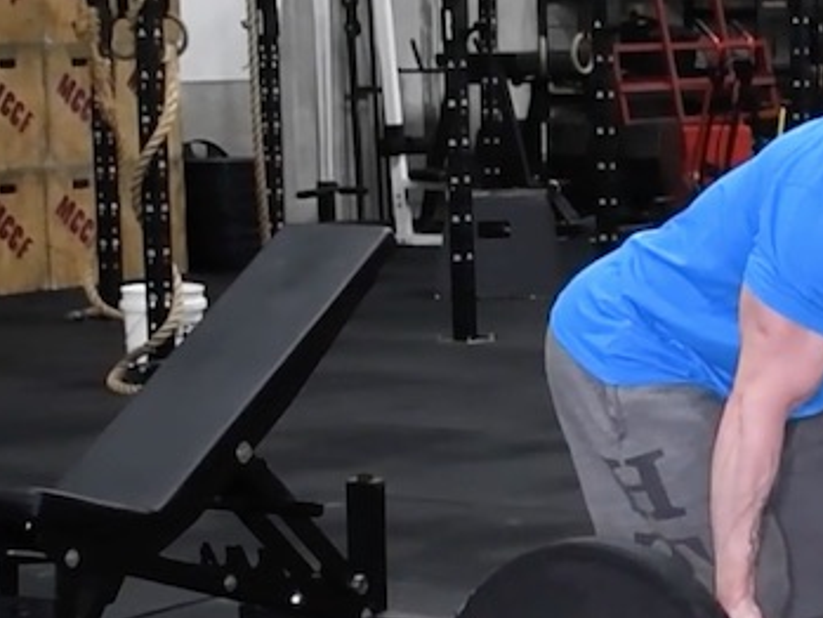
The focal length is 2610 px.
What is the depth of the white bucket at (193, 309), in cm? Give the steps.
Edge pixels: (187, 281), (183, 342)
Real size ≈ 18.2 cm
Size in the image = √((187 - 183)² + (342 - 281)²) = 61 px
Distance = focal length × real size / size in the image = 2610 × 18.2 / 61 = 778.7 cm
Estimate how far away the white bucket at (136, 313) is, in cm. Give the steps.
Edge pixels: (130, 283), (135, 350)
Real size ≈ 20.2 cm
Size in the image = √((135 - 130)² + (350 - 283)²) = 67 px
Distance = focal length × real size / size in the image = 2610 × 20.2 / 67 = 786.9 cm
